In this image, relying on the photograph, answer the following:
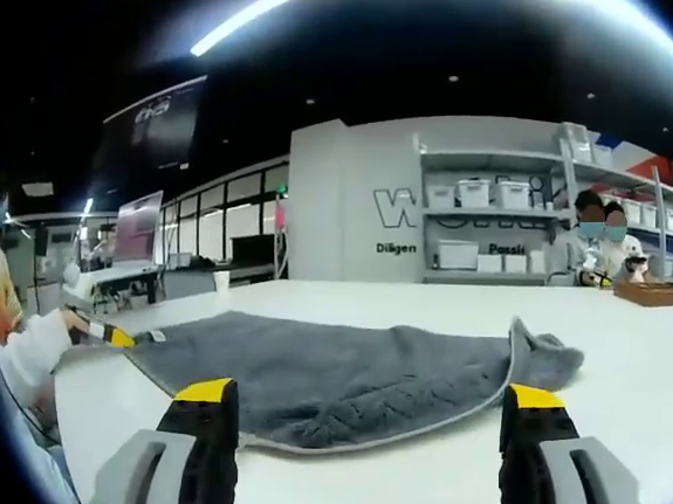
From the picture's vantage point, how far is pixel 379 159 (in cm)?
287.1

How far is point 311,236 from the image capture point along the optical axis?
3075mm

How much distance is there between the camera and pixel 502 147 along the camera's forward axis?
7.339 feet

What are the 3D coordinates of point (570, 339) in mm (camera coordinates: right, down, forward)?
(411, 146, 269)

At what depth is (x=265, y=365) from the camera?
30.3 centimetres

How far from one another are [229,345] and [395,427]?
31.2cm

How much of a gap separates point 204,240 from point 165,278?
2.492 meters

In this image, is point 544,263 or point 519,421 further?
point 544,263

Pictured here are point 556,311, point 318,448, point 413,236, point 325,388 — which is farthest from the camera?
point 413,236

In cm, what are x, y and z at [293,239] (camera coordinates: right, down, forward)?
(-55.8, -16.9, 316.6)

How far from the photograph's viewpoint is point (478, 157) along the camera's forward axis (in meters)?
1.975

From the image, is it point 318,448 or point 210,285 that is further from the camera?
point 210,285

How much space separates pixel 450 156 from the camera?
2036mm

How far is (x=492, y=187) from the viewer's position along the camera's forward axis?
2.315 meters

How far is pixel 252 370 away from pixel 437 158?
7.850 ft

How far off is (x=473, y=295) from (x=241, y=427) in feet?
2.625

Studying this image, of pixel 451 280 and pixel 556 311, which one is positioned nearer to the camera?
pixel 556 311

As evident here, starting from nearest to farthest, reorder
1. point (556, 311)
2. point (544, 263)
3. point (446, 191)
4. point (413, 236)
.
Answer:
point (556, 311), point (544, 263), point (446, 191), point (413, 236)

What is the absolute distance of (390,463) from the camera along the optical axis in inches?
5.04

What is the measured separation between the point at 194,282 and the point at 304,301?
7.018 feet

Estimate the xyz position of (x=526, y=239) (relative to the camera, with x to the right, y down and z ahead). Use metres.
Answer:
(2.066, -0.193, 2.147)

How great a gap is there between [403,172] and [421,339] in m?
2.704

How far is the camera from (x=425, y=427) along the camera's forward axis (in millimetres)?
155
